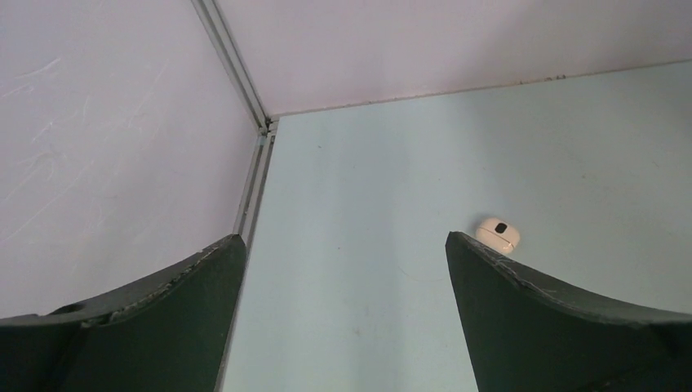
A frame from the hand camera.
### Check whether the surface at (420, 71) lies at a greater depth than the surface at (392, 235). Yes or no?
yes

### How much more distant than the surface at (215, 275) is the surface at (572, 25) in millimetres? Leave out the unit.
496

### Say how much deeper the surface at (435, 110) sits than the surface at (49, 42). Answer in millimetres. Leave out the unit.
355

